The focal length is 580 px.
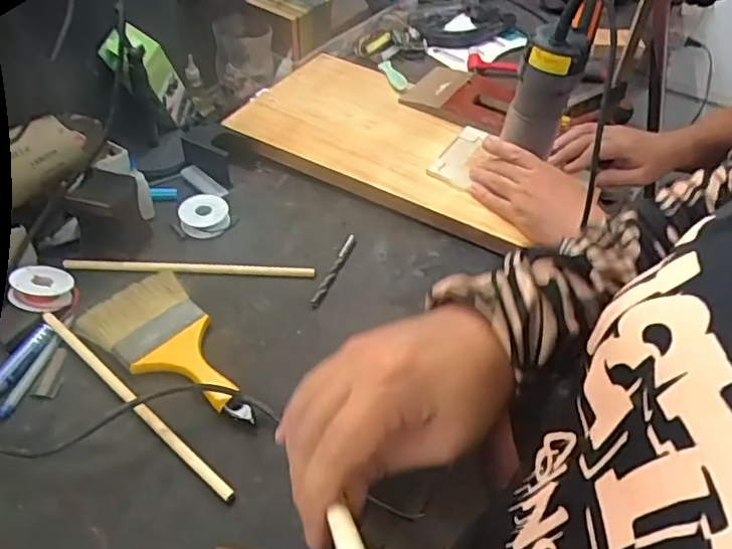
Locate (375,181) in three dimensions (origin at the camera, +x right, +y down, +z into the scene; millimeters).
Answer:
(13, -126, 787)

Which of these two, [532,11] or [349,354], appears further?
[532,11]

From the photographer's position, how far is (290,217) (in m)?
0.796

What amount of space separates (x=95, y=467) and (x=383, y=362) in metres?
0.394

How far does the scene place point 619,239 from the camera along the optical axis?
331mm

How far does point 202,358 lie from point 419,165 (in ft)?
1.365

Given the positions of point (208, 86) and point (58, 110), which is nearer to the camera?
point (58, 110)

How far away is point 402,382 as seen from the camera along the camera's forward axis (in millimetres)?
261

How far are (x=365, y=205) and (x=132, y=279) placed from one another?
31.4cm

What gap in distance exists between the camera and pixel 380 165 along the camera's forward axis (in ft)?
2.718

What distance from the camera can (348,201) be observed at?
31.87 inches

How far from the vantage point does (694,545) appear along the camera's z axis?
15.4 cm

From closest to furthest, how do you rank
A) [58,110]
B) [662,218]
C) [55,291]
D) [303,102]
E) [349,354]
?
[349,354] → [662,218] → [55,291] → [58,110] → [303,102]

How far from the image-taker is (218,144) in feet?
2.685

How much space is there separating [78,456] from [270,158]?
0.472 meters

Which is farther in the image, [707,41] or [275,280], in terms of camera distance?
[707,41]

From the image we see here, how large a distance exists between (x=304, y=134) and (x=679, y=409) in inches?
29.86

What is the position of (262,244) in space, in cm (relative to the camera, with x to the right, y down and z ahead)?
(-13.2, -3.8, 74.6)

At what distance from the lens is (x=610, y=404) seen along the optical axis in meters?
0.202

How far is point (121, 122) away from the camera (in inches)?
32.63

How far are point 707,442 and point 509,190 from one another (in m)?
0.607

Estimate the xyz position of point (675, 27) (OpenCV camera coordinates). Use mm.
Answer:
(726, -579, 1365)

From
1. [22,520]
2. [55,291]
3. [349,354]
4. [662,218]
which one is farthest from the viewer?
[55,291]
